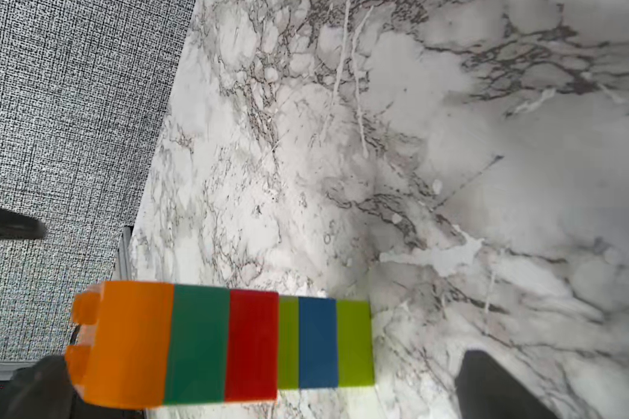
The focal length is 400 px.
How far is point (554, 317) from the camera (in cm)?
11.8
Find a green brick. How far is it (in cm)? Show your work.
Pixel: (200, 322)
Edges: (170, 344), (227, 348)
Apparent size = √((227 − 170)² + (348 − 344)²) = 57 px
True size ≈ 2.0 cm
Depth = focal length × true size ÷ apparent size = 400 × 2.0 ÷ 57 = 14.0 cm
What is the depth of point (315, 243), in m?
0.23
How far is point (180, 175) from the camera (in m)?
0.48
